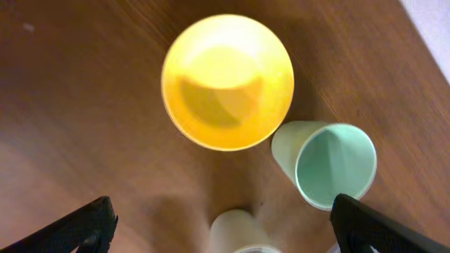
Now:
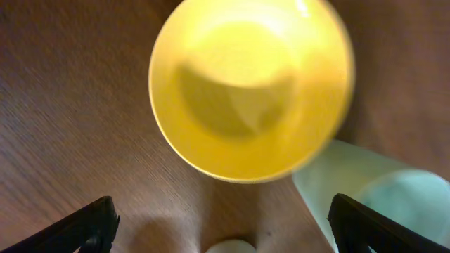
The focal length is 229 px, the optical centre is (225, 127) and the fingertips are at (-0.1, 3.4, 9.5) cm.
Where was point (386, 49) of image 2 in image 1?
[326, 52]
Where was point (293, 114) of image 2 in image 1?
[264, 105]
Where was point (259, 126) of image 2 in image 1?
[239, 115]
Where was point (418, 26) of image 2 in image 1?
[345, 34]
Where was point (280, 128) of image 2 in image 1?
[256, 115]
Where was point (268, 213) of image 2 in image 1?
[258, 186]
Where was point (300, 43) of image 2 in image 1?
[263, 55]
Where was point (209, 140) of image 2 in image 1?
[205, 129]
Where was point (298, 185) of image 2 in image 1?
[277, 159]
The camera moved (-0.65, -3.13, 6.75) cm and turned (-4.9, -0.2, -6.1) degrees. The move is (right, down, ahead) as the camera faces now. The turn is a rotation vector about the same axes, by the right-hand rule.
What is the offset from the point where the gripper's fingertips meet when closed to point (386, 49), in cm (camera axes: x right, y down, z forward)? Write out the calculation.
Match in image 1: (326, 52)
Lens distortion: small
Corrected for the turn = (326, 52) rotated by (4.9, 0.2, 6.1) degrees = (339, 41)
Parallax in x = 339 - 386 = -47 px
Pixels from centre = 339 - 225 = 114 px
Depth = (focal length * move right - pixels from centre * move ahead) / parallax = (229 * (-0.65) - 114 * 6.75) / (-47) = (-148.85 - 769.5) / (-47) = -918.35 / (-47) = 19.5 cm
Right of the camera = (x - centre x) * depth / focal length = (386 - 225) * 19.5 / 229 = 13.7 cm
Down from the camera = (y - centre y) * depth / focal length = (49 - 127) * 19.5 / 229 = -6.6 cm
Offset = (right, down, depth) - fingertips = (13.7, -6.6, 19.5) - (-0.1, 3.4, 9.5) = (13.8, -10.0, 10.0) cm
Would the fingertips close on that exact spot? no
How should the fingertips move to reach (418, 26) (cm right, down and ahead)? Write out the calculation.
Match in image 1: (345, 34)
Lens distortion: small
Corrected for the turn = (345, 34) rotated by (4.9, 0.2, 6.1) degrees = (361, 24)
Parallax in x = 361 - 418 = -57 px
Pixels from centre = 361 - 225 = 136 px
Depth = (focal length * move right - pixels from centre * move ahead) / parallax = (229 * (-0.65) - 136 * 6.75) / (-57) = (-148.85 - 918) / (-57) = -1066.85 / (-57) = 18.7 cm
Right of the camera ~ 15.9 cm
Down from the camera ~ -8.4 cm
Offset = (right, down, depth) - fingertips = (15.9, -8.4, 18.7) - (-0.1, 3.4, 9.5) = (16.0, -11.8, 9.2) cm
Would the fingertips close on that exact spot? no
